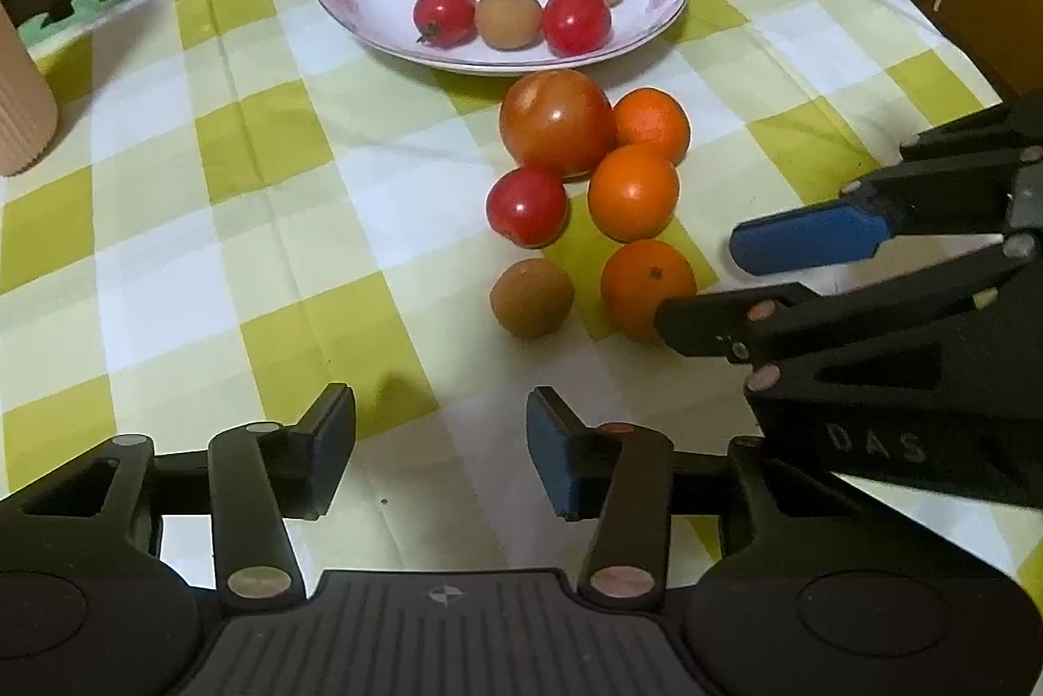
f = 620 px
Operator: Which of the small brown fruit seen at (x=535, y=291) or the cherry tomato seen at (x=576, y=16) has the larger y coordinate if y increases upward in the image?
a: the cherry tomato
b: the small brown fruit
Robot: a
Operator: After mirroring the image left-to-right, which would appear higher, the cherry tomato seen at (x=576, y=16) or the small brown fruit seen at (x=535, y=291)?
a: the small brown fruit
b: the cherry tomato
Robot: b
